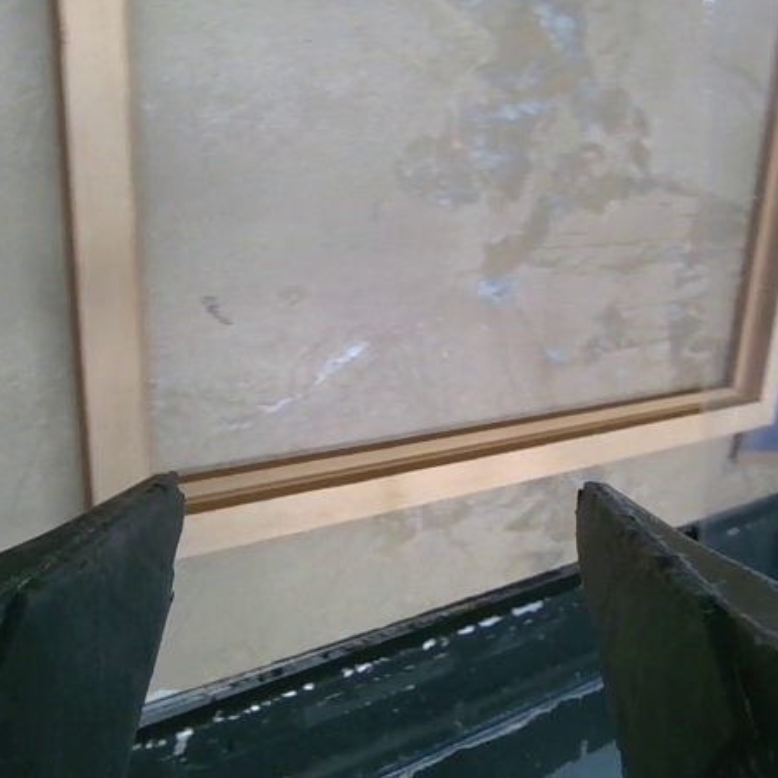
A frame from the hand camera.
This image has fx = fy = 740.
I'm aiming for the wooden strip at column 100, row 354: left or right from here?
Left
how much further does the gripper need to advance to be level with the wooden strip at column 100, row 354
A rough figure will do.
About 6 centimeters
